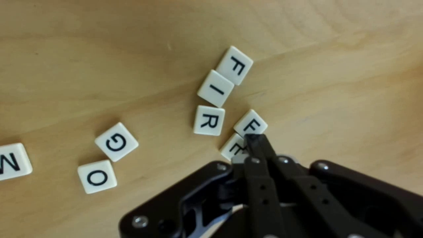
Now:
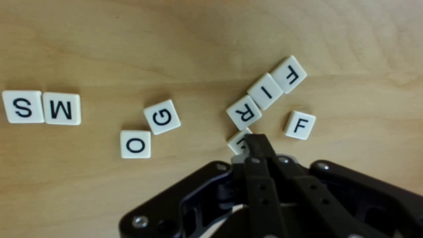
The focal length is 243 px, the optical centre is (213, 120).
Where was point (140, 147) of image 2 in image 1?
[103, 178]
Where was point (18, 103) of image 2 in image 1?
out of view
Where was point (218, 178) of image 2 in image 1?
on the gripper
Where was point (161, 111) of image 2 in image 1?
[113, 137]
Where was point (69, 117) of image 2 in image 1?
[17, 168]
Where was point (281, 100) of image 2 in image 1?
[234, 93]
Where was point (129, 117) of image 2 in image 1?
[82, 151]
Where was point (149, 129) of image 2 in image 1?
[107, 158]
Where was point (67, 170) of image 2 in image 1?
[35, 221]
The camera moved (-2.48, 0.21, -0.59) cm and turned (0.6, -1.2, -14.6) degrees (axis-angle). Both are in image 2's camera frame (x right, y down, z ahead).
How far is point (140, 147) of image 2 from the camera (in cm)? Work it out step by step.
Same point in image 1: (103, 178)
Lens distortion: small
Without the rotation = (103, 178) rotated by (-0.6, 1.2, 14.6) degrees = (98, 151)
Shift in x = 98 - 140 = -42 px
Pixels from centre = 98 - 213 = -115 px
Depth = (focal length * move right - pixels from centre * move ahead) / shift = (243 * (-2.48) - (-115) * (-0.59)) / (-42) = (-602.64 - 67.85) / (-42) = -670.49 / (-42) = 16.0 cm
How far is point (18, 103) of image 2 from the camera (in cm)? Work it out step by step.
Same point in image 1: out of view, so can't triangulate
Depth by eye ≈ 13.6 cm
